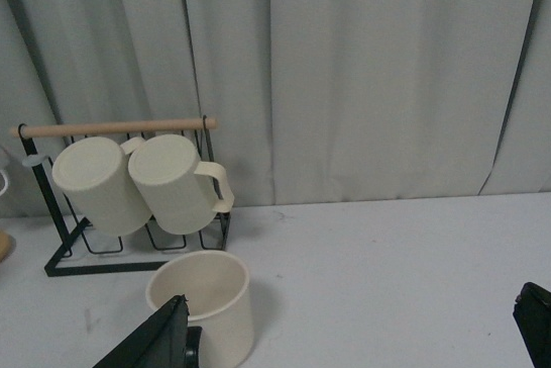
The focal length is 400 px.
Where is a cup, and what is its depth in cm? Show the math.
Position in the image: (212, 278)
Endpoints: (175, 259), (250, 349)
Apparent size = sqrt((250 - 175)^2 + (349 - 259)^2) = 117 px
Real size: about 11.7 cm
Depth = focal length * real size / apparent size = 400 * 11.7 / 117 = 40.0 cm
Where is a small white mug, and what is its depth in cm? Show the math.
Position in the image: (91, 169)
Endpoints: (95, 136), (106, 234)
Apparent size = sqrt((106 - 95)^2 + (234 - 136)^2) = 99 px
Real size: about 11.5 cm
Depth = focal length * real size / apparent size = 400 * 11.5 / 99 = 46.5 cm
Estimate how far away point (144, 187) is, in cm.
42.4
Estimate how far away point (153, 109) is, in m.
0.532
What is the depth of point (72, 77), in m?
0.512
